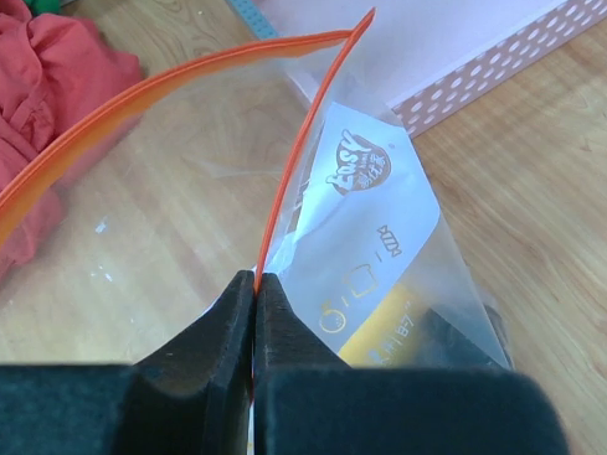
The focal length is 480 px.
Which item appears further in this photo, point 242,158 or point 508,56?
point 242,158

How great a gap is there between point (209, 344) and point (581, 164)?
0.329 meters

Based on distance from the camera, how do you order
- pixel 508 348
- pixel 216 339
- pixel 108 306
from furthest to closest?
pixel 108 306
pixel 508 348
pixel 216 339

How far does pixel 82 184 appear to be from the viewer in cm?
37.5

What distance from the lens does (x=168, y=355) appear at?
3.24 inches

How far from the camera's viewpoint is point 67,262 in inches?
13.99

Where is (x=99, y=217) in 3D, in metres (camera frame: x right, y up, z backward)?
(-0.157, 0.008, -0.364)

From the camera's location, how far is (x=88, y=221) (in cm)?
36.4

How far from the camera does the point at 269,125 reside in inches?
14.71

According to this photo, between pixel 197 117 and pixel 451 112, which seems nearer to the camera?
pixel 451 112

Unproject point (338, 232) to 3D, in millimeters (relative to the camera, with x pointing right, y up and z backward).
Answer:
(11, -2, -160)

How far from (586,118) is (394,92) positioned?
0.442ft

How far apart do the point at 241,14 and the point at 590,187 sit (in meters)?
0.258

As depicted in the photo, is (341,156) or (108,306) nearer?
(341,156)

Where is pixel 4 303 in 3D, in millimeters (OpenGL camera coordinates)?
(-225, -57, -350)

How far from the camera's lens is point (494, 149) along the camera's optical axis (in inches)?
13.66

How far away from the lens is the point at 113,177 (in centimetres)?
37.4

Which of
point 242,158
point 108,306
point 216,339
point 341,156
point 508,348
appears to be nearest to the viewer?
point 216,339

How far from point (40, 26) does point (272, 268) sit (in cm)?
34.0

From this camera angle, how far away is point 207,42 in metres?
0.407

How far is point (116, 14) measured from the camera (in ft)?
1.414

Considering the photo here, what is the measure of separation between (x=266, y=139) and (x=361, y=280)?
0.228m

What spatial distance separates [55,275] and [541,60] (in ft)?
1.308
